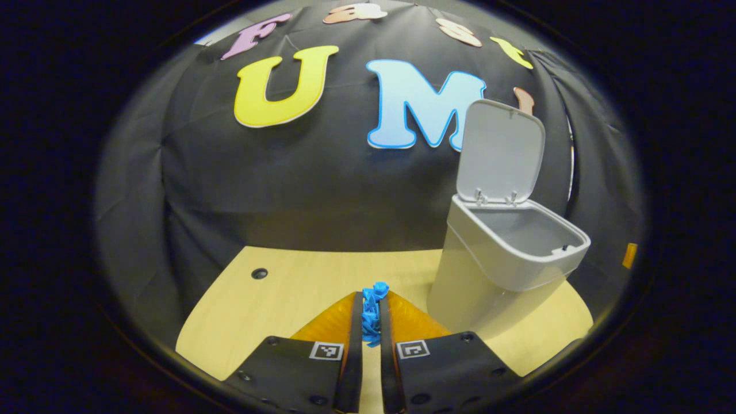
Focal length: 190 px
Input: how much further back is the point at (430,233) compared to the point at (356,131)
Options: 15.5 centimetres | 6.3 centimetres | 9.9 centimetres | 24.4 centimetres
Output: 15.5 centimetres
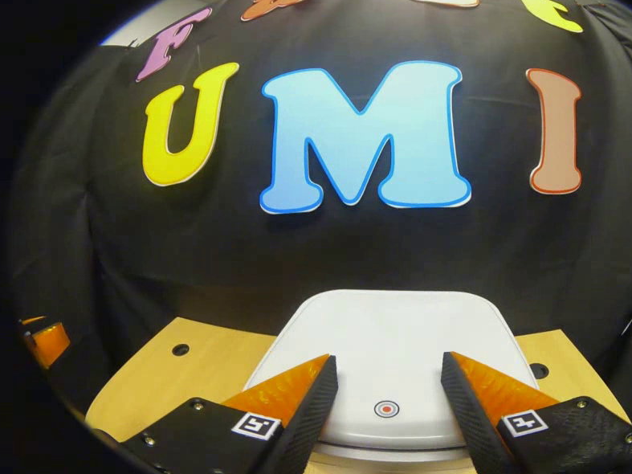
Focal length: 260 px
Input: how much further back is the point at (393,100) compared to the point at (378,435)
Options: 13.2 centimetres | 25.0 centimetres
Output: 25.0 centimetres
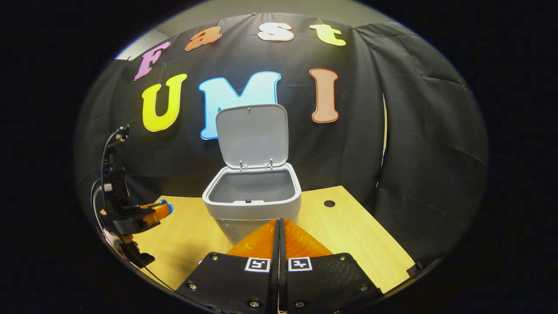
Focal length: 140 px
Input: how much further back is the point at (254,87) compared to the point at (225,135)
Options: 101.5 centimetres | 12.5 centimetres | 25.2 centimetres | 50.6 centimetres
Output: 12.5 centimetres
